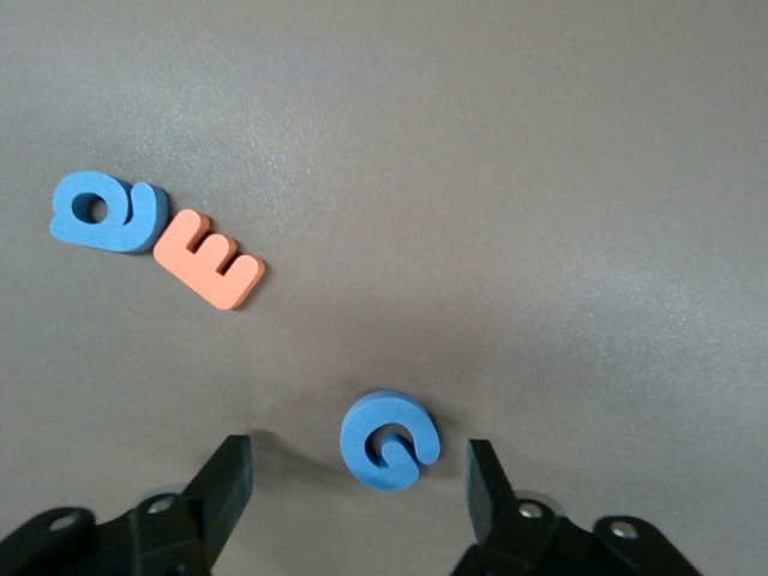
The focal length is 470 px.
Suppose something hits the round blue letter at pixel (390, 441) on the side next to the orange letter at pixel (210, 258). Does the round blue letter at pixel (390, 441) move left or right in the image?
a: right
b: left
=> a
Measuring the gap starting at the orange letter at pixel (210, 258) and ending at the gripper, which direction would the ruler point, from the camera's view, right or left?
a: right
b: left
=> a
